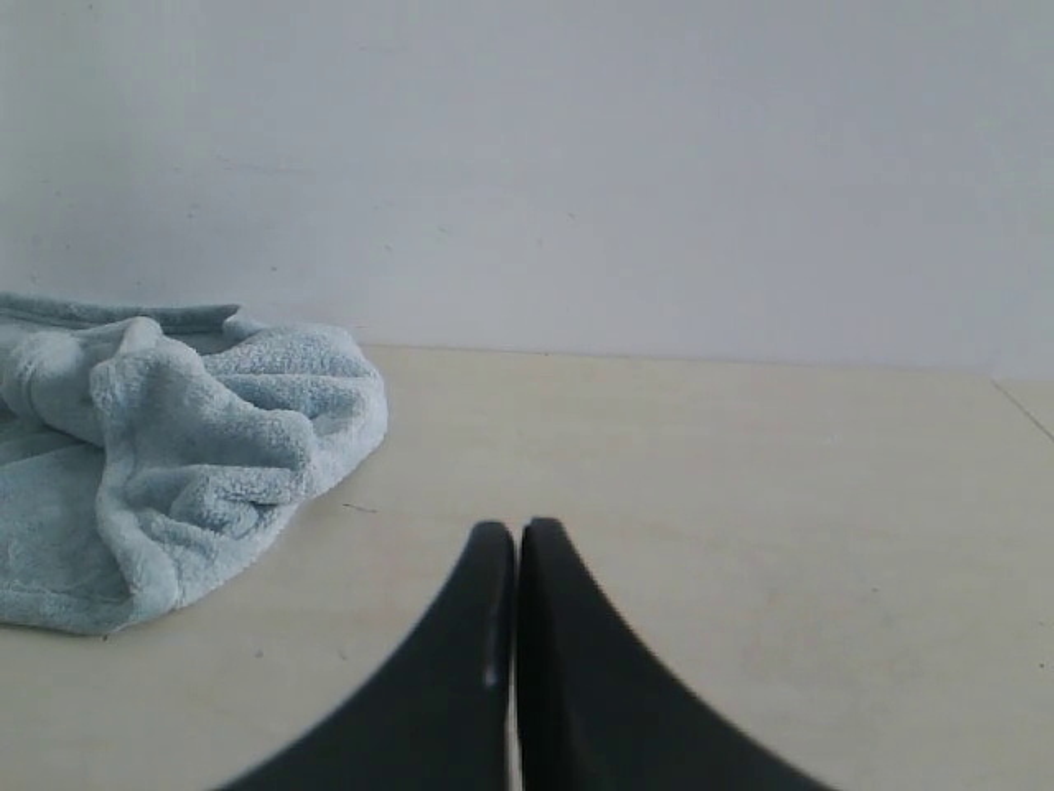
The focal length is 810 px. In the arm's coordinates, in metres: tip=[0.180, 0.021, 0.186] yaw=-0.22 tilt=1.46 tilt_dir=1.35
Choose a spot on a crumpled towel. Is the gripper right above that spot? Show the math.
Crumpled towel: pixel (181, 445)
Spot straight below the gripper: below the image
Error right in the image ≈ -0.190 m
Error up in the image ≈ 0.298 m
Image right, in the arm's axes = (cos(yaw), sin(yaw)) = (cos(-0.22), sin(-0.22)) = (0.976, -0.218)
Image up, in the arm's axes = (-sin(yaw), cos(yaw)) = (0.218, 0.976)
Move = error right · image right + error up · image up = -0.190 · (0.976, -0.218) + 0.298 · (0.218, 0.976) = (-0.120, 0.332) m
New position = tip + move = (0.180, 0.021) + (-0.120, 0.332) = (0.060, 0.353) m
Distance to move = √((-0.120)² + 0.332²) = 0.353 m
Lined up (within 0.02 m)? 0.353 ≥ 0.02, so no
